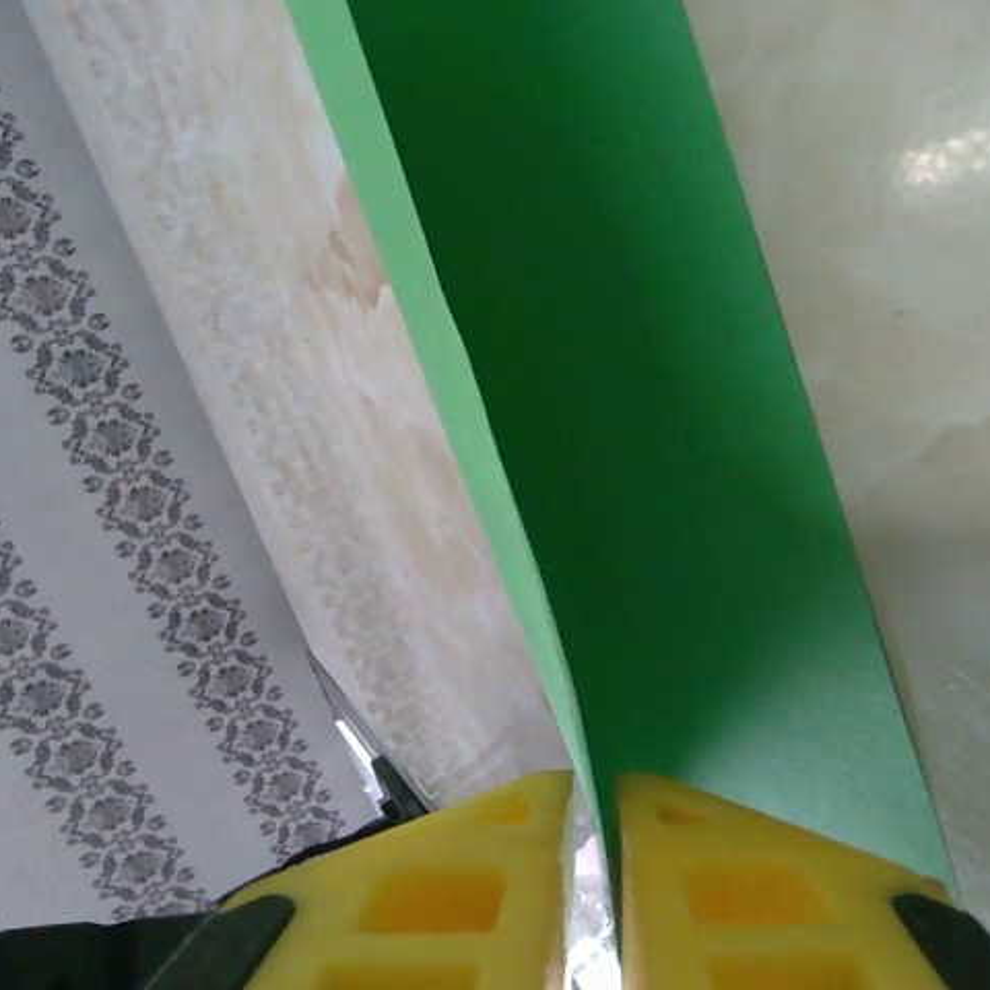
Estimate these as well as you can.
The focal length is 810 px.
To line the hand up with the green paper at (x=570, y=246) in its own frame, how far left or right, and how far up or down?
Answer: left by 3 mm, up by 59 mm
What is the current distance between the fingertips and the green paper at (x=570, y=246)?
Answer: ~64 mm
